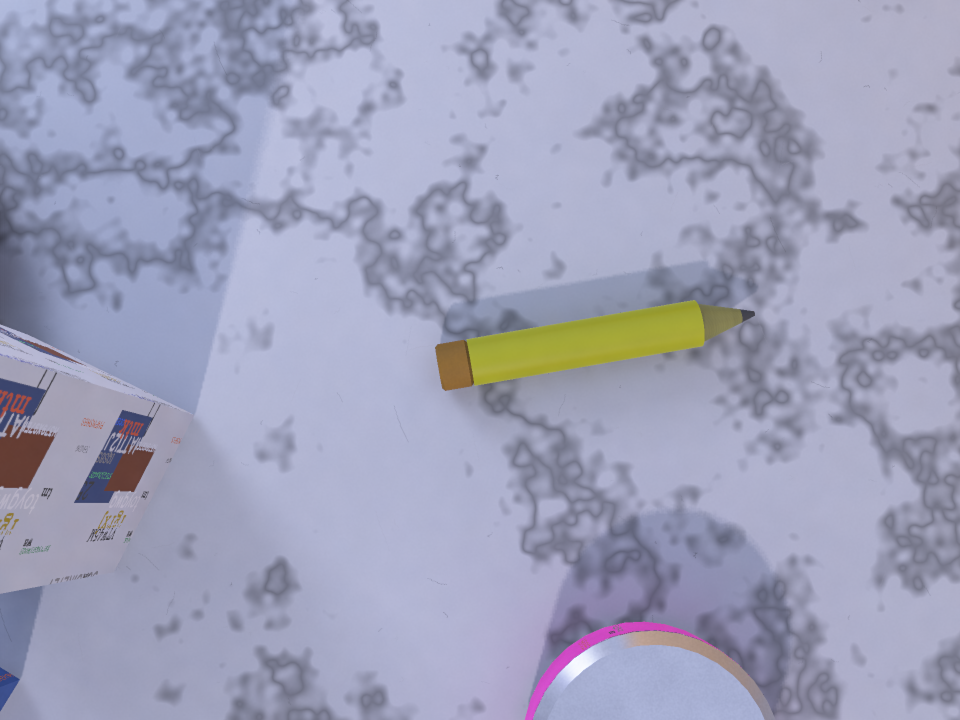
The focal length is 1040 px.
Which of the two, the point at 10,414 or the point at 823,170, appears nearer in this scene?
the point at 10,414

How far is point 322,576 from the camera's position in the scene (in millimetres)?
381

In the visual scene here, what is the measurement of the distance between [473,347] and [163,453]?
0.117 metres

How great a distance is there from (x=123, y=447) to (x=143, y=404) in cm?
1.5

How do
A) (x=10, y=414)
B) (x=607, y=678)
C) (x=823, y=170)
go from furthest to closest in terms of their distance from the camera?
1. (x=823, y=170)
2. (x=607, y=678)
3. (x=10, y=414)

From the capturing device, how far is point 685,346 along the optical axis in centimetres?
38.1

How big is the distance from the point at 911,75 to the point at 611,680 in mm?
258

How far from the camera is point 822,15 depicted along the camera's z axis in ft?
1.348

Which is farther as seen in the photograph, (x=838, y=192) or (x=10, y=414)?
(x=838, y=192)

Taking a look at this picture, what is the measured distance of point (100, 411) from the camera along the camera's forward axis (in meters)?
0.301

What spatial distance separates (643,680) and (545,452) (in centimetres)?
8.9

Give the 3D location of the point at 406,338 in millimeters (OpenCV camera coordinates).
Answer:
(-28, -8, 393)

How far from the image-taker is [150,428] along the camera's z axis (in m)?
0.349

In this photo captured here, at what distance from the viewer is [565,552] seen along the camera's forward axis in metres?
0.383

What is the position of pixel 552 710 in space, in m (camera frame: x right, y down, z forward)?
(0.024, 0.115, 0.341)

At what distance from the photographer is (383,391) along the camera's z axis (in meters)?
0.391

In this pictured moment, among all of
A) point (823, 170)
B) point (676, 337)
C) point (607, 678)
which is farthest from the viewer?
point (823, 170)

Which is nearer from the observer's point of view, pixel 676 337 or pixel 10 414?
pixel 10 414

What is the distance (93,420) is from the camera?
0.980 feet

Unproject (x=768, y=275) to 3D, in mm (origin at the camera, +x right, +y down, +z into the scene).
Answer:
(110, -32, 397)

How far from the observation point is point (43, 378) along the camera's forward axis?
0.842 ft

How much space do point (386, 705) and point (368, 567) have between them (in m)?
0.049

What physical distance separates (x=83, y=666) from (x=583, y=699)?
181 millimetres
